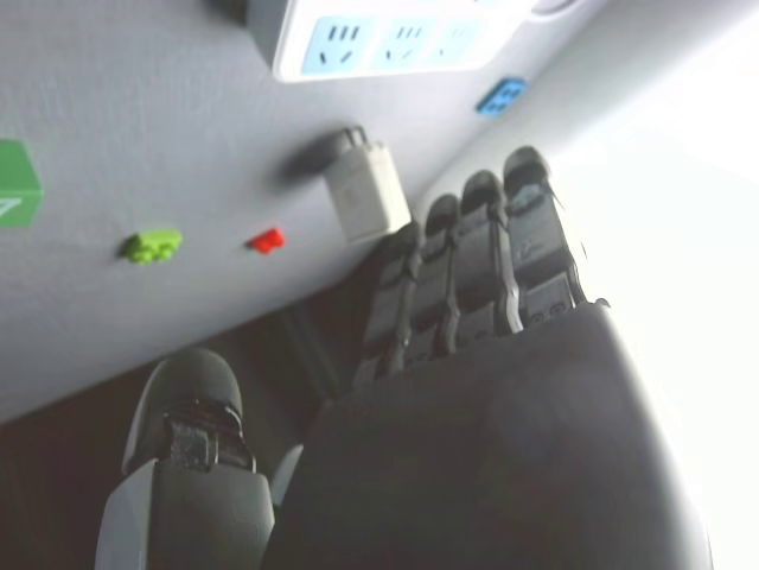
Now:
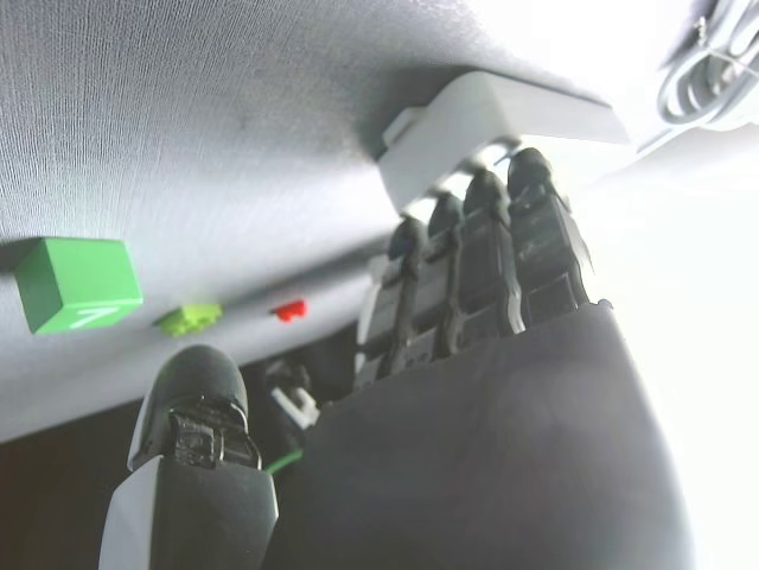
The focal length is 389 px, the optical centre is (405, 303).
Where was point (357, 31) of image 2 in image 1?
out of view
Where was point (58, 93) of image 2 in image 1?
out of view
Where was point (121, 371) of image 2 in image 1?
[123, 316]
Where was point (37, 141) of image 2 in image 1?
out of view
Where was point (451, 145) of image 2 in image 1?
out of view
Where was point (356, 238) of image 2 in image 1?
[289, 138]
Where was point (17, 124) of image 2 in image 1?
out of view
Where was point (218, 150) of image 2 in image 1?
[51, 16]
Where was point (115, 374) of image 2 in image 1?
[120, 321]
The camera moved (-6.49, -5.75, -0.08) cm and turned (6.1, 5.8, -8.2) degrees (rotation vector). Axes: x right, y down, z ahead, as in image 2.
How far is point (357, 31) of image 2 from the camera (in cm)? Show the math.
Same point in image 1: out of view, so can't triangulate
Depth by eye ≈ 11.6 cm
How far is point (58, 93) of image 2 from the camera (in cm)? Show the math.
Same point in image 1: out of view, so can't triangulate
Depth by eye ≈ 9.3 cm
